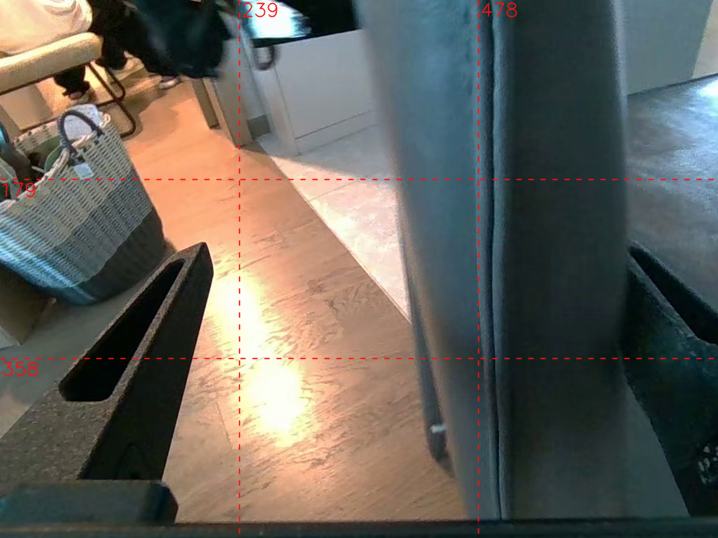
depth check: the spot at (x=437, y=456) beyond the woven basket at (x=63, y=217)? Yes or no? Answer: No.
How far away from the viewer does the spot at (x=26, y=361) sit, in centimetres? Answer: Roughly 113.1 centimetres.
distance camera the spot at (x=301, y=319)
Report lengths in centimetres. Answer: Roughly 110.1 centimetres.
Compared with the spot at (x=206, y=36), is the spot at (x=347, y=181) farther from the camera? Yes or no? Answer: Yes.
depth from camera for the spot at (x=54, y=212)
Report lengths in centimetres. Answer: Roughly 105.4 centimetres.
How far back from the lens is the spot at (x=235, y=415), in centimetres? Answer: Roughly 94.0 centimetres.
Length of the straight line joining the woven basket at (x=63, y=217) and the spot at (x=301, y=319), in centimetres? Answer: Roughly 57.7 centimetres.
